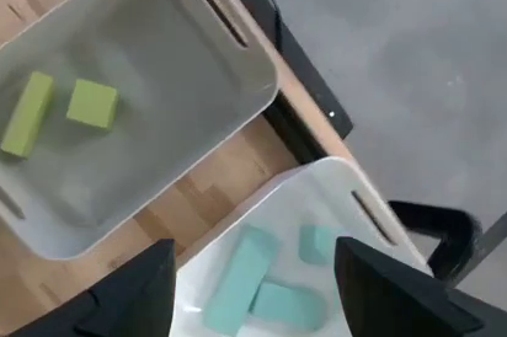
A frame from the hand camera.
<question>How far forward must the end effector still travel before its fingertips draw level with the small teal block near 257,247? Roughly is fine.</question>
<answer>201 mm</answer>
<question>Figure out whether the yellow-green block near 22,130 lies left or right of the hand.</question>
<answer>Left</answer>
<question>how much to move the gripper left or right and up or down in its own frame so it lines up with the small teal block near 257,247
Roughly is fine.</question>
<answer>Right: 18 mm, down: 111 mm</answer>
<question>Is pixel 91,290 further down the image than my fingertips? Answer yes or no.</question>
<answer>Yes</answer>
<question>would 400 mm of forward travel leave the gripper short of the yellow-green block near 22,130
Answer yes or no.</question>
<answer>No</answer>
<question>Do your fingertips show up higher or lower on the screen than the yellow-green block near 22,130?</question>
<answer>Lower</answer>
